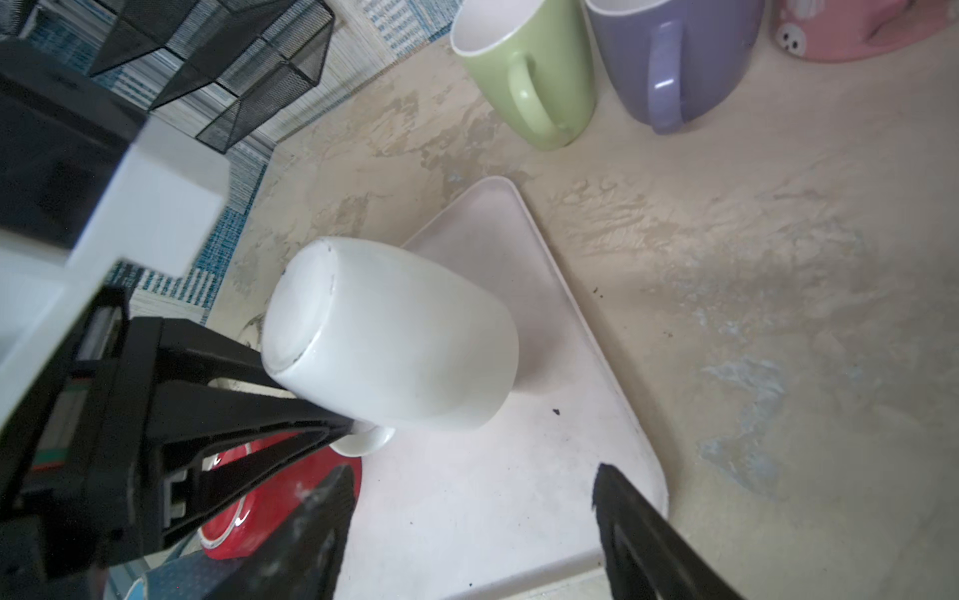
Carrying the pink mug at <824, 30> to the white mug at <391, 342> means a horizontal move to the left in the frame.
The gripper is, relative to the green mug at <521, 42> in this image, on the left.
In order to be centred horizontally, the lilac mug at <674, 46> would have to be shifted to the left.
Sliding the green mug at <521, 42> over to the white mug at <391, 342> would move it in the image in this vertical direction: down.
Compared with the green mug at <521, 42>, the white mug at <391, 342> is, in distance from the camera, closer.
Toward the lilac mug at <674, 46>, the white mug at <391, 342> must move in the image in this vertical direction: up.
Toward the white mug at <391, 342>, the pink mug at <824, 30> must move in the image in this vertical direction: down.
